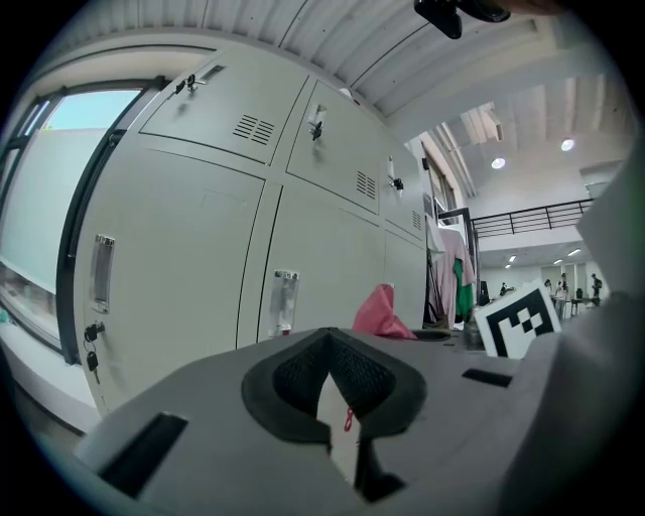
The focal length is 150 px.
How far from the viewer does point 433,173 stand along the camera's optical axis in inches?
130.46

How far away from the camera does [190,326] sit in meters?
0.161

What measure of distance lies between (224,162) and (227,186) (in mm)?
46

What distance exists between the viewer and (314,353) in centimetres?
8.8

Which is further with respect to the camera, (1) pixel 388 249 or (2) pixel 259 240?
(1) pixel 388 249

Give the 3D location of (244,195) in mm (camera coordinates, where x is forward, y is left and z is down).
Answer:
(216, 126, -98)

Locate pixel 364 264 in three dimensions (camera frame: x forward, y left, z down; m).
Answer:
(0.346, -0.094, 0.018)

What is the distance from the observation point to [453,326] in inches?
34.21

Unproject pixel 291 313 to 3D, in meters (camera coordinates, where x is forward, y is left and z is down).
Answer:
(0.245, 0.054, 0.097)

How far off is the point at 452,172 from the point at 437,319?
4641 millimetres

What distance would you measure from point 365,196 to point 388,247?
0.154 m

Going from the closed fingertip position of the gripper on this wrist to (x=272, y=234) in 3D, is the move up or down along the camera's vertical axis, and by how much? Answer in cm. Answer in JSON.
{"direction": "up", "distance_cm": 9.0}

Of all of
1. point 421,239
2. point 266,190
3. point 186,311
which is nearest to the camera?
point 186,311

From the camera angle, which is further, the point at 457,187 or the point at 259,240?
the point at 457,187

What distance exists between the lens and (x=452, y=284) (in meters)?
0.930

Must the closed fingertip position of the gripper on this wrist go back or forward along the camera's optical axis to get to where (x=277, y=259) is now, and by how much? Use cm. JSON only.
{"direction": "forward", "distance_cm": 13.0}

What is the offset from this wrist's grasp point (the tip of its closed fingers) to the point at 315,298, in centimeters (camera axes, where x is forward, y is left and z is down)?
(16.2, 2.3, 2.4)

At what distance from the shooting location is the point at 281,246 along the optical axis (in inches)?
9.66

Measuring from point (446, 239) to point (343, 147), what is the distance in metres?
1.160

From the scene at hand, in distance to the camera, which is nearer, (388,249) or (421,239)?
(388,249)

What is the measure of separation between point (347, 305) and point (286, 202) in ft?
0.779

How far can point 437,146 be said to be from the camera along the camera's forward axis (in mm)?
2674

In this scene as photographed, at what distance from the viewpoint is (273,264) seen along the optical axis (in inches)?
9.27

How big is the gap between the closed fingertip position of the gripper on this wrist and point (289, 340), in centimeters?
3.6

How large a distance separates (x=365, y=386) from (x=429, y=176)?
289.9 cm

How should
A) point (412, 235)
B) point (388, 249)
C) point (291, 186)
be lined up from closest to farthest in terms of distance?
point (291, 186)
point (388, 249)
point (412, 235)

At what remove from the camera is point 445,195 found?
3506 millimetres
